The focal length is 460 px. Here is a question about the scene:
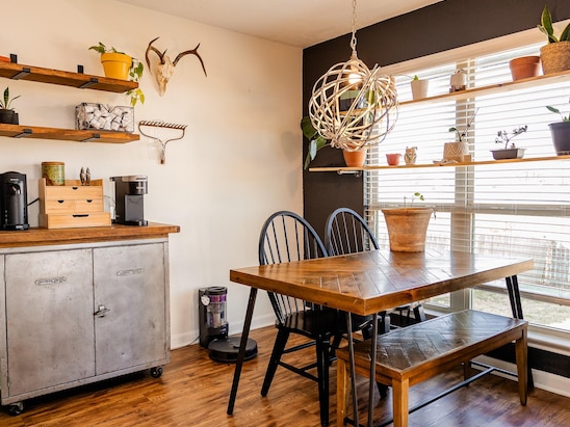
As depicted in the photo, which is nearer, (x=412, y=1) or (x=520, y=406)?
(x=520, y=406)

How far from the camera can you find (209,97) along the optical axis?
3621 millimetres

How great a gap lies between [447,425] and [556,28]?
2252 mm

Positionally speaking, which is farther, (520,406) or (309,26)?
(309,26)

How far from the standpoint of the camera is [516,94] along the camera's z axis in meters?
2.85

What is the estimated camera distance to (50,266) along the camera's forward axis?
2.44 metres

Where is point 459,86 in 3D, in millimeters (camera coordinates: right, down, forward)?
(1095, -798, 2925)

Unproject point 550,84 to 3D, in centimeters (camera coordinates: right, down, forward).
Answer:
(153, -74, 269)

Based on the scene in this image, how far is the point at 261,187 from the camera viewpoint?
3.99 meters

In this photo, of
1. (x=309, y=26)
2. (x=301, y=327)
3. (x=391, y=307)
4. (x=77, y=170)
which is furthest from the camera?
(x=309, y=26)

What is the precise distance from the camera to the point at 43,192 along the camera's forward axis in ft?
8.60

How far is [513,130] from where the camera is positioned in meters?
2.84

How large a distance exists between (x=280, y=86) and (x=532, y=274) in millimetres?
2493

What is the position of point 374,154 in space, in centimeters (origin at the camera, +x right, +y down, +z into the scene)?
(73, -48, 375)

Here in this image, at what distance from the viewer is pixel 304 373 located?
2359 mm

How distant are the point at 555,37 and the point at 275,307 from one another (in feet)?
6.94

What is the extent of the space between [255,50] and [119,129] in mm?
1513

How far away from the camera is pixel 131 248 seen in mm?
2716

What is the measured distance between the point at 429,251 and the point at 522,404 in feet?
3.17

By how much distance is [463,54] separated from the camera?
3097mm

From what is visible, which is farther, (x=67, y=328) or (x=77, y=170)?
(x=77, y=170)

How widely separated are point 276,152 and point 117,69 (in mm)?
1588

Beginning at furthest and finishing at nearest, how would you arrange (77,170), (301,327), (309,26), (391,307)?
(309,26)
(77,170)
(301,327)
(391,307)
